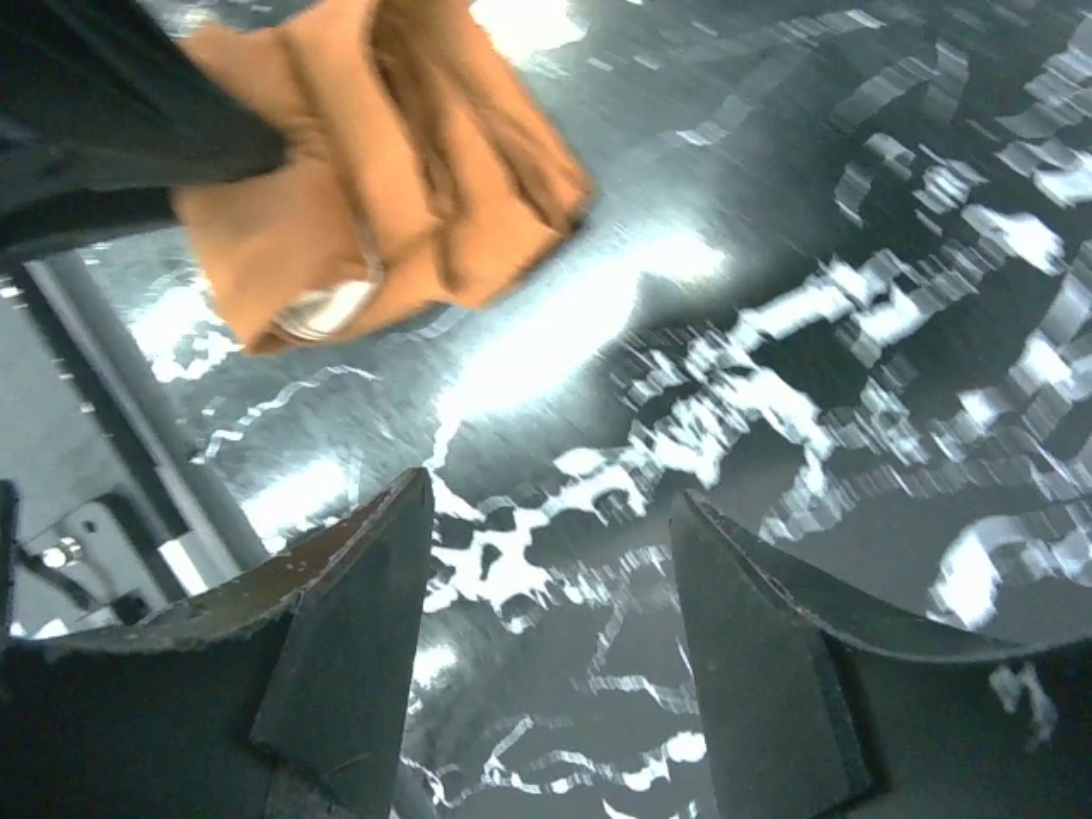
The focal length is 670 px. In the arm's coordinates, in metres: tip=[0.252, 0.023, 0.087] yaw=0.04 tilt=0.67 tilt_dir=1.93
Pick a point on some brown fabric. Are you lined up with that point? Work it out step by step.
Brown fabric: at (422, 154)
Going straight down, the gripper lands at: (605, 418)
Gap right in the image ≈ -0.055 m
Gap up in the image ≈ 0.084 m
Image right, in the arm's axes = (cos(yaw), sin(yaw)) = (cos(0.04), sin(0.04)) = (0.999, 0.040)
Image up, in the arm's axes = (-sin(yaw), cos(yaw)) = (-0.040, 0.999)
Move = gap right × image right + gap up × image up = -0.055 × (0.999, 0.040) + 0.084 × (-0.040, 0.999) = (-0.058, 0.082) m
Target = tip + move = (0.252, 0.023) + (-0.058, 0.082) = (0.194, 0.105) m
Length of the move = √((-0.058)² + 0.082²) = 0.100 m
Lined up (within 0.02 m)? 0.100 ≥ 0.02, so no
